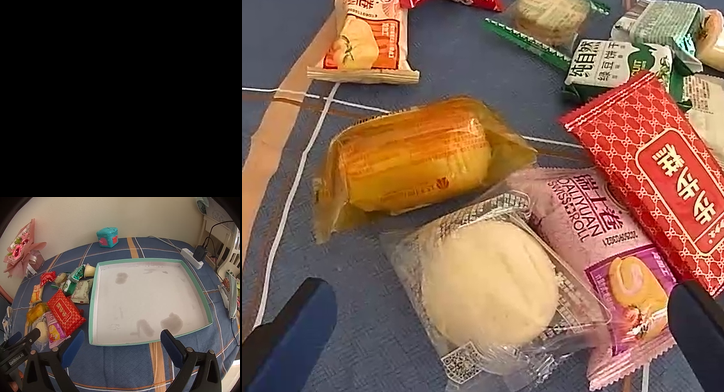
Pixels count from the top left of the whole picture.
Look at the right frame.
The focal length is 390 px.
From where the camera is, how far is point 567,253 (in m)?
0.165

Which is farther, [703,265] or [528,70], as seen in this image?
[528,70]

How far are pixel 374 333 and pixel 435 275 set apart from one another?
5.2 cm

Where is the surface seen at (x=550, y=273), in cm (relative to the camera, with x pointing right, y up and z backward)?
(2.7, -3.2, -15.7)

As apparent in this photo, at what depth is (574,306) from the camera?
0.149m

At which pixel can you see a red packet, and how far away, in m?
(668, 179), 0.166 m

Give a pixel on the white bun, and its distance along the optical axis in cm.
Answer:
(489, 294), 14.9 cm

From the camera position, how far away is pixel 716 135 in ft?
0.663

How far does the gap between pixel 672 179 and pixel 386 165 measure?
12.9cm

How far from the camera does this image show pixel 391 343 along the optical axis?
6.92 inches

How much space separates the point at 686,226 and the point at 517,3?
18.3 cm

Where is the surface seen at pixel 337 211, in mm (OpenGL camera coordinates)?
(-62, -7, -161)

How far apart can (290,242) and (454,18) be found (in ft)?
0.627

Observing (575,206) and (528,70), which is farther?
(528,70)

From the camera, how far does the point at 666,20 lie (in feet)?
0.729

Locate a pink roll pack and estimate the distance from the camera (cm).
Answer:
(604,242), 15.9 cm

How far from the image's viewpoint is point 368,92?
23.8 centimetres

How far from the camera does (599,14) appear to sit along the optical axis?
26.3cm

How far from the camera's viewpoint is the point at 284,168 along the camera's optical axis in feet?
0.707

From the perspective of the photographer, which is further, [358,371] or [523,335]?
[358,371]

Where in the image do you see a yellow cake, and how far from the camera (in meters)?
(412,160), 0.169 meters
